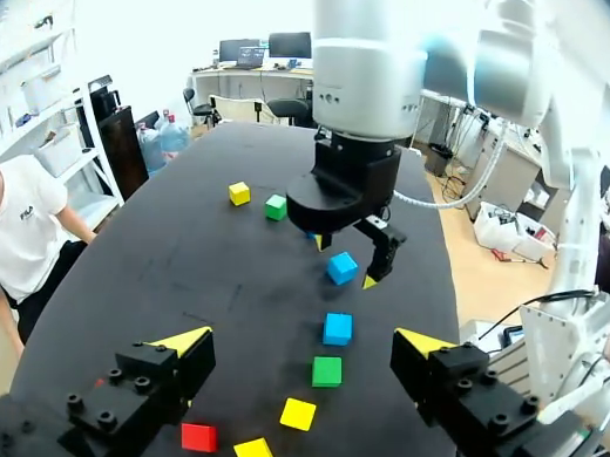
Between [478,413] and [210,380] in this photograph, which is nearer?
[478,413]

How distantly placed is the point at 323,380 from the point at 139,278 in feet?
1.02

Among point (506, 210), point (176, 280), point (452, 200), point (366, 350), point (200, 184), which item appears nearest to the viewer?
point (366, 350)

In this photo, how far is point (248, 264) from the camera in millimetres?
365

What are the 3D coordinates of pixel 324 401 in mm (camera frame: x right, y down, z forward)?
(23, 195, 229)

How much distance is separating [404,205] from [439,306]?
242 mm

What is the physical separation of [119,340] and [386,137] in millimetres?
398

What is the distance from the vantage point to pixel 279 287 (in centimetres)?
33.9

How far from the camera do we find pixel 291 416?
0.632 feet

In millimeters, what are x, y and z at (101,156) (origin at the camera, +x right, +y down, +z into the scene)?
(-1327, -498, 1159)

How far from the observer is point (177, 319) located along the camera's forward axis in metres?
0.29

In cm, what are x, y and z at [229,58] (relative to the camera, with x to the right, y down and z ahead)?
(-89.9, -208.1, 236.5)

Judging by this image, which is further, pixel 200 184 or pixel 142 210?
pixel 200 184

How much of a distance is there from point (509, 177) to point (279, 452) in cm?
204.3

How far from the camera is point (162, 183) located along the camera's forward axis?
51.1 cm

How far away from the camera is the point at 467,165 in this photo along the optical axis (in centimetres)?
231.6

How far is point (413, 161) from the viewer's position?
0.67 meters

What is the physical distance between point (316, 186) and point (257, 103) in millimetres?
1475

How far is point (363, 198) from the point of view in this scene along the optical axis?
8.50 inches

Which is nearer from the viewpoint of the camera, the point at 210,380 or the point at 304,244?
the point at 210,380

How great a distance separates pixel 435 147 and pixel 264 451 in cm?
269.3

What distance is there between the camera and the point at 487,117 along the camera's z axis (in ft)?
5.04

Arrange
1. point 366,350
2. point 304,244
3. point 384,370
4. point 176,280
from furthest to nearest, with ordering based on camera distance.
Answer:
point 304,244
point 176,280
point 366,350
point 384,370
